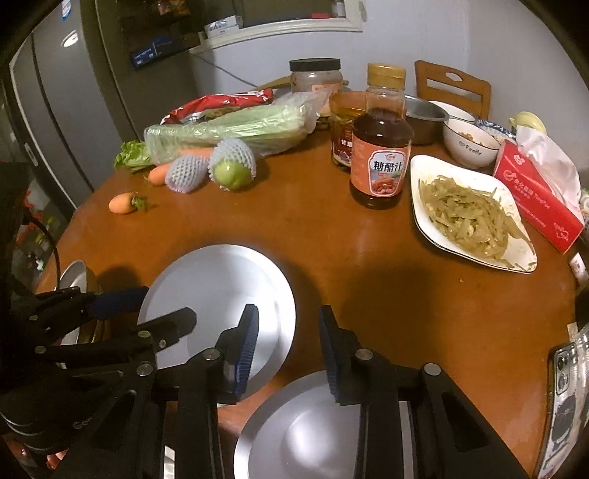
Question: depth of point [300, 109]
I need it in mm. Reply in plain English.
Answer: Measured from the camera, point [300, 109] is 264 mm away.

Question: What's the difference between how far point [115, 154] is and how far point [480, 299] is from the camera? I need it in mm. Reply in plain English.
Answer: How much farther point [115, 154] is than point [480, 299] from the camera: 514 mm.

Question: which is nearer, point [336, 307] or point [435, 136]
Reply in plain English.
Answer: Measured from the camera, the closer of point [336, 307] and point [435, 136] is point [336, 307].

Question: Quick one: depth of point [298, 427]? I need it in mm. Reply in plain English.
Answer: Point [298, 427] has a depth from the camera of 91 mm.

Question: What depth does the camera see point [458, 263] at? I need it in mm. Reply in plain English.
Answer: Point [458, 263] lies at roughly 181 mm from the camera.

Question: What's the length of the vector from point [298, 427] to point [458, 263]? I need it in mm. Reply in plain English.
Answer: Point [298, 427] and point [458, 263] sit about 202 mm from each other.

